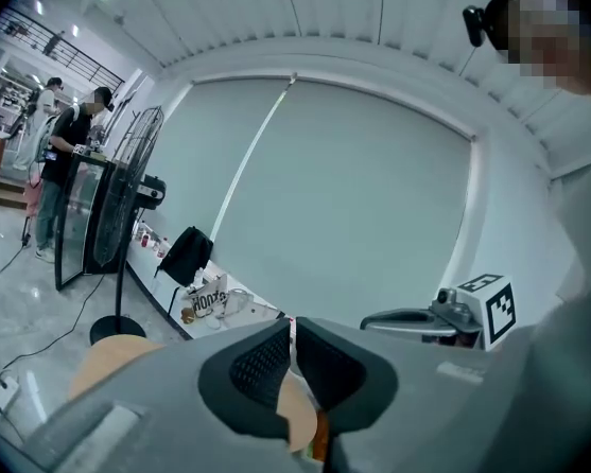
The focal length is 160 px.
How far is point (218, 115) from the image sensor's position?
4.896 feet

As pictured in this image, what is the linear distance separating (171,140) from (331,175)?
219.4cm

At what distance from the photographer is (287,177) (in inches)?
48.59

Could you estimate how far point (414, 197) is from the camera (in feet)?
3.286

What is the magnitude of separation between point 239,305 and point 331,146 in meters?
1.385

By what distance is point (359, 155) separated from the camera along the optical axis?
1112mm

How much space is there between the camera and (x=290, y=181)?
1.225 meters

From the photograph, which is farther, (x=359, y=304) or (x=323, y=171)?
(x=323, y=171)

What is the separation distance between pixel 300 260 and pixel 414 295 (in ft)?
2.867

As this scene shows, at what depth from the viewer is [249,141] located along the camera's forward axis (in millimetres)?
1346

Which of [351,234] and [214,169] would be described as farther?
[214,169]

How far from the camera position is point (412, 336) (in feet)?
0.448

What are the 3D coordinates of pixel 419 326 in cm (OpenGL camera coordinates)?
(14.4, -10.4, -14.3)

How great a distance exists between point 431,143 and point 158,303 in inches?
111.43

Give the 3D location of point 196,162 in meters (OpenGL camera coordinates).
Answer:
(-1.070, 0.805, -1.496)

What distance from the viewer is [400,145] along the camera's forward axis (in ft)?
3.424

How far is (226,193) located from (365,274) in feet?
4.373

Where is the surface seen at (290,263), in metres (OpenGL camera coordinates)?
(-0.040, -0.203, -1.184)

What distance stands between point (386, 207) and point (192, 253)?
157.3 centimetres

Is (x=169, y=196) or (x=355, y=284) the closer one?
(x=355, y=284)

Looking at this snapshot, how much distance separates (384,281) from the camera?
1.012m
